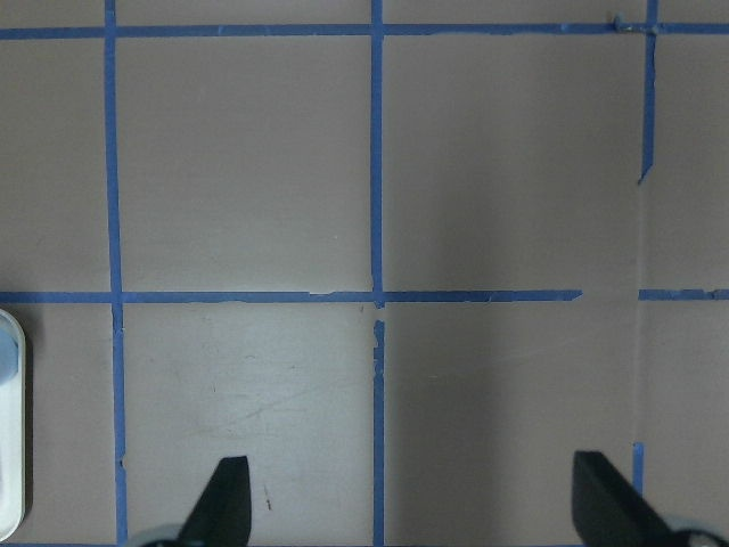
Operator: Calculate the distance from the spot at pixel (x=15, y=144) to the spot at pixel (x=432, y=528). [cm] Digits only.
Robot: 52.3
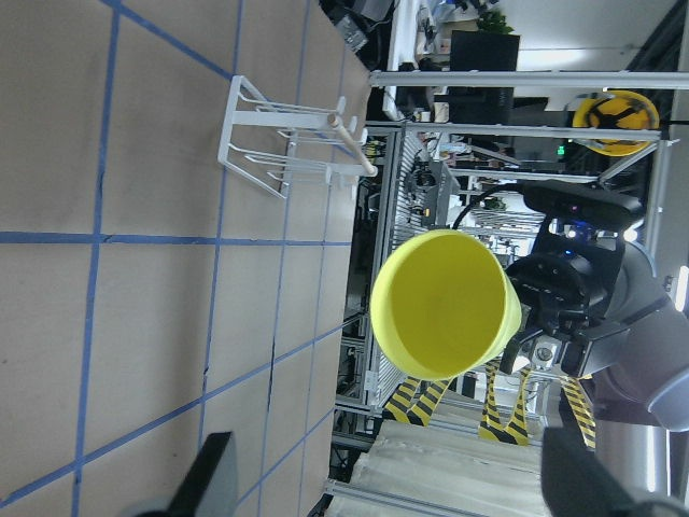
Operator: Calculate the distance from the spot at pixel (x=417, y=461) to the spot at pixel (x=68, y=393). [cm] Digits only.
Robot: 202.8
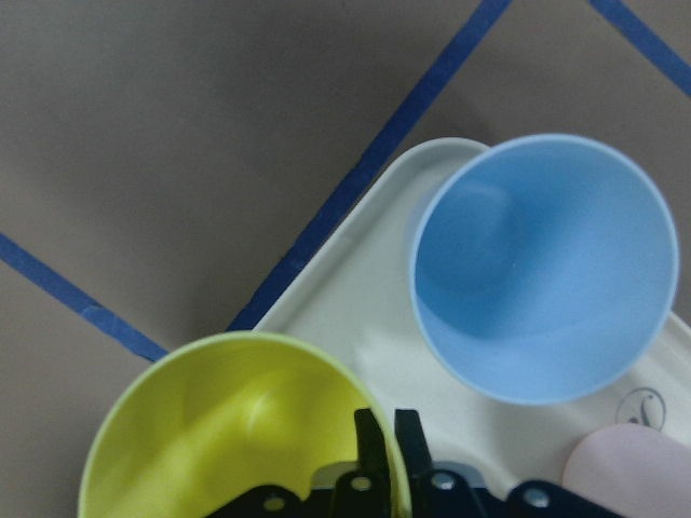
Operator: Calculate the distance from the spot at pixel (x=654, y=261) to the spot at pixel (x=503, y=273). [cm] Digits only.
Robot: 7.3
